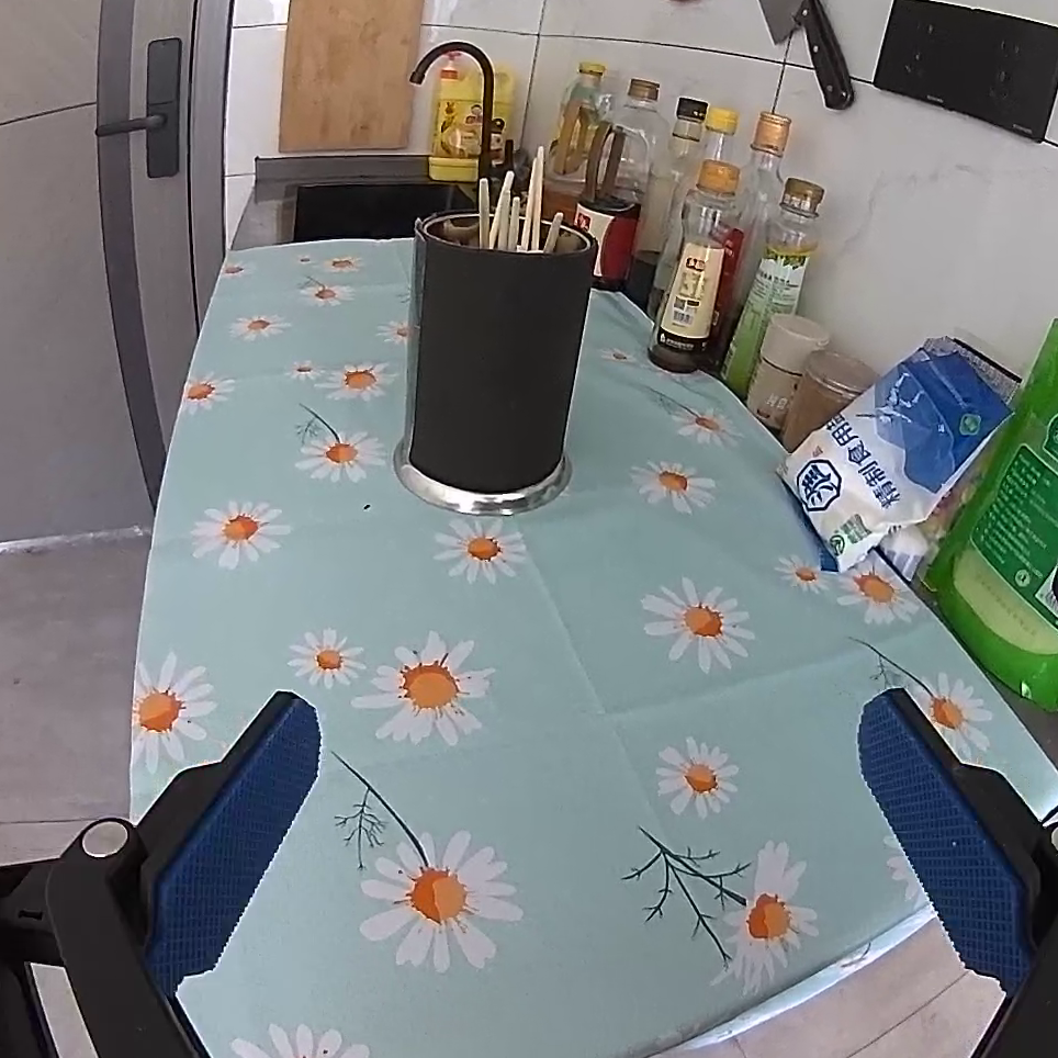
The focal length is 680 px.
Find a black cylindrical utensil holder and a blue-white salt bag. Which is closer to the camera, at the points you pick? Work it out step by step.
Black cylindrical utensil holder: at (494, 363), depth ≈ 36.5 cm
Blue-white salt bag: at (892, 458), depth ≈ 44.0 cm
Comparison: 36.5 < 44.0
Closer: black cylindrical utensil holder
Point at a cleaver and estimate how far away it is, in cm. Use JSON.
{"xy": [792, 0], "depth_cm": 49.0}
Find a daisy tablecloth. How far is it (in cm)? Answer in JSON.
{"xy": [570, 655], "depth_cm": 33.9}
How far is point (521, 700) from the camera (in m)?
0.31
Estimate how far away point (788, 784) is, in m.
0.30
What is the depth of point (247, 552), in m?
0.35
